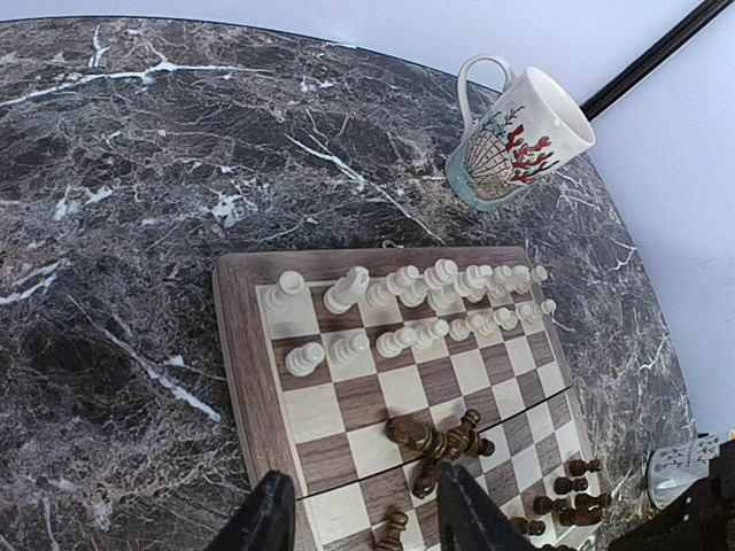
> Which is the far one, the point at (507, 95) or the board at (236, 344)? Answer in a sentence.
The point at (507, 95) lies farther out.
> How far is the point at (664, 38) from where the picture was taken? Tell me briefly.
0.516 m, roughly.
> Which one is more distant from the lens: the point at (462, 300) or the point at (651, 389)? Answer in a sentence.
The point at (651, 389) is further.
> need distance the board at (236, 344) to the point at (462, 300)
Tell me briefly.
Around 0.174 m, point to point.
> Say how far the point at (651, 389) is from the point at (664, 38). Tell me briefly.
Roughly 0.668 m in a straight line.
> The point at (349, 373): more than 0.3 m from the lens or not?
no
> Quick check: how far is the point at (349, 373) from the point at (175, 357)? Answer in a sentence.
I get 0.103 m.
